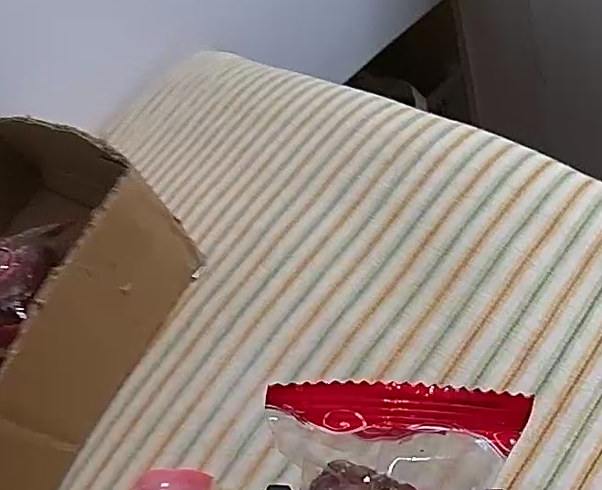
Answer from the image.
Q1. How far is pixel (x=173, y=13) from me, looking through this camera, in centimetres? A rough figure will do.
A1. about 35 cm

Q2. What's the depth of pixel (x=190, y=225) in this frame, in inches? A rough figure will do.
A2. about 10 in

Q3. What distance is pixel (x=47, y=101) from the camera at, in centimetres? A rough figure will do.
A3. about 32 cm

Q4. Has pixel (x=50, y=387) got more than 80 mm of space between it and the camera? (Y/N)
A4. Y

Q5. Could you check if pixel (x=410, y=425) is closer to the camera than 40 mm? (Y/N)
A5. N

